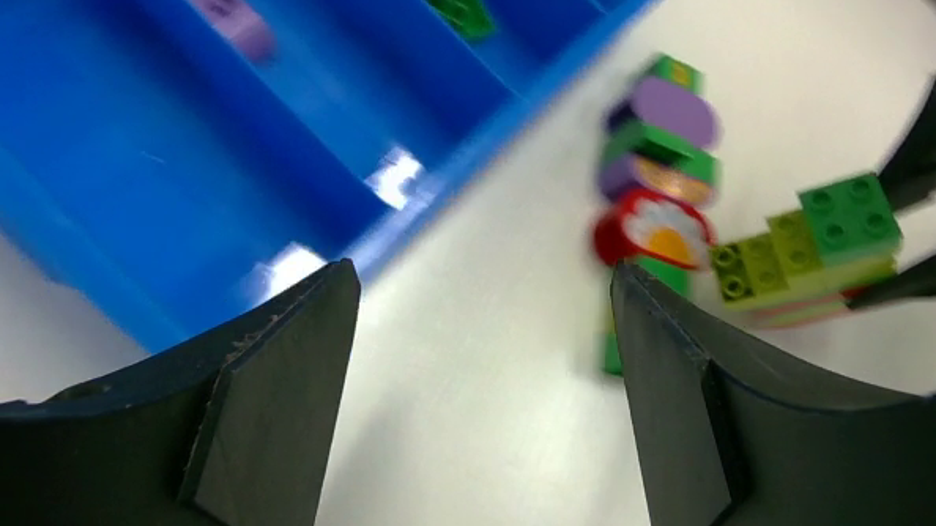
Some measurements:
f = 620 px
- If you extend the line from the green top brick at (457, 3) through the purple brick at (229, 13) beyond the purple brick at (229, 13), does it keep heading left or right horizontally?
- left
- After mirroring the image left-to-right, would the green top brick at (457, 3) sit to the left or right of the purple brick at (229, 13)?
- left
